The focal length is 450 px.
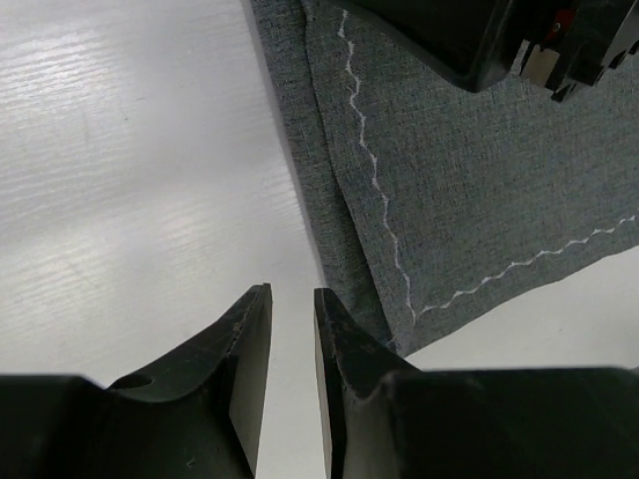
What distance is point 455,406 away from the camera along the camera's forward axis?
0.107 feet

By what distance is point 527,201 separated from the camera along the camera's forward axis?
11.26 inches

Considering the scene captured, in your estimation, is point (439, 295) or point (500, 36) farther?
point (439, 295)

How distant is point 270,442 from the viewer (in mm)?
293

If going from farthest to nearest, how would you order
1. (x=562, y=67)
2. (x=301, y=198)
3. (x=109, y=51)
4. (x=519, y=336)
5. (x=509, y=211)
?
1. (x=519, y=336)
2. (x=509, y=211)
3. (x=301, y=198)
4. (x=109, y=51)
5. (x=562, y=67)

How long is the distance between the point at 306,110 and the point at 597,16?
139 millimetres

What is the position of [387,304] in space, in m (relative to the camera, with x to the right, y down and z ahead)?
(0.041, 0.039, 0.274)

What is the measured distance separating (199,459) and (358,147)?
191 millimetres

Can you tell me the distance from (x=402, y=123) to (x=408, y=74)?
0.96 inches

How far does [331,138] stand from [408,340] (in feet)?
0.46

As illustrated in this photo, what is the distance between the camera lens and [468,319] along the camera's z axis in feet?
0.98

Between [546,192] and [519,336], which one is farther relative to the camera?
[519,336]

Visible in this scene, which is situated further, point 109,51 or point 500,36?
point 109,51

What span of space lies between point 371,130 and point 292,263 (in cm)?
8.3

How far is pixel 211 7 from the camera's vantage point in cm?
19.6

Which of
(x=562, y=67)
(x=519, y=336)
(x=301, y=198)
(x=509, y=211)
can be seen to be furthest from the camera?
(x=519, y=336)

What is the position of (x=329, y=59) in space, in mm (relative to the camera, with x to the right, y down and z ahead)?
(5, -86, 217)

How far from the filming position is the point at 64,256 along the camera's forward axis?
21.1 centimetres

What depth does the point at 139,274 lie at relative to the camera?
22.7cm

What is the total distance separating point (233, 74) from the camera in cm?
20.9

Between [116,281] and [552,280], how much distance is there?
27.8 cm

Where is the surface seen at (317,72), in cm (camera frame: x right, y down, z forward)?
(-0.1, -8.0, 21.7)

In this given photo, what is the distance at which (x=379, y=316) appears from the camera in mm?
277
